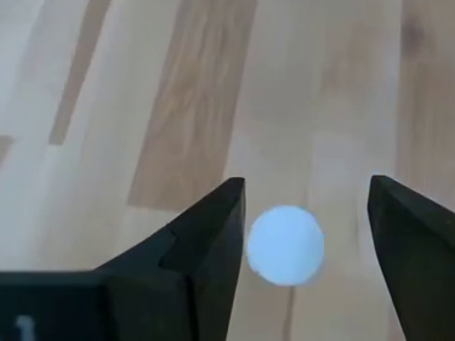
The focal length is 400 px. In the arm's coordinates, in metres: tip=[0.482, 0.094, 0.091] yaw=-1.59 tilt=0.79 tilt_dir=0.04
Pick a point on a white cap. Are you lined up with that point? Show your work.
White cap: pixel (285, 244)
Spot straight below the gripper: (307, 215)
Error right in the image ≈ -0.008 m
Error up in the image ≈ -0.009 m
Image right, in the arm's axes = (cos(yaw), sin(yaw)) = (cos(-1.59), sin(-1.59)) = (-0.019, -1.000)
Image up, in the arm's axes = (-sin(yaw), cos(yaw)) = (1.000, -0.019)
Move = error right × image right + error up × image up = -0.008 × (-0.019, -1.000) + (-0.009) × (1.000, -0.019) = (-0.009, 0.008) m
New position = tip + move = (0.482, 0.094) + (-0.009, 0.008) = (0.473, 0.102) m
Distance to move = √((-0.009)² + 0.008²) = 0.012 m
Lined up (within 0.02 m)? 0.012 < 0.02, so yes
